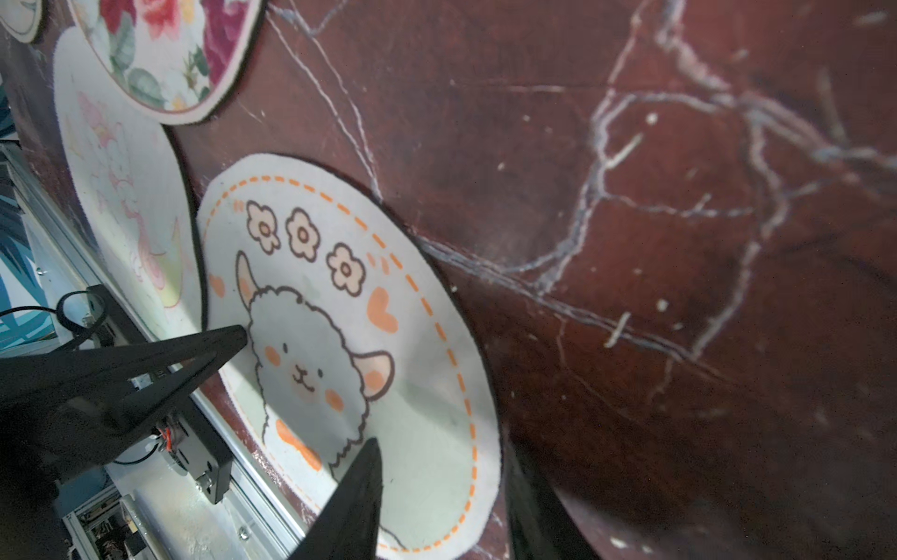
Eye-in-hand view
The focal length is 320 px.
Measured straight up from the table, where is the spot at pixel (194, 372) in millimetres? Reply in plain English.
Measured up from the table, the spot at pixel (194, 372) is at 24 mm.
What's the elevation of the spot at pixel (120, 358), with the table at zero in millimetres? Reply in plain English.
The spot at pixel (120, 358) is 46 mm above the table.
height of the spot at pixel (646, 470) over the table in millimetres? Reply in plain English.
Measured up from the table, the spot at pixel (646, 470) is at 0 mm.
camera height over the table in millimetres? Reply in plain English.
The lens's height over the table is 74 mm.
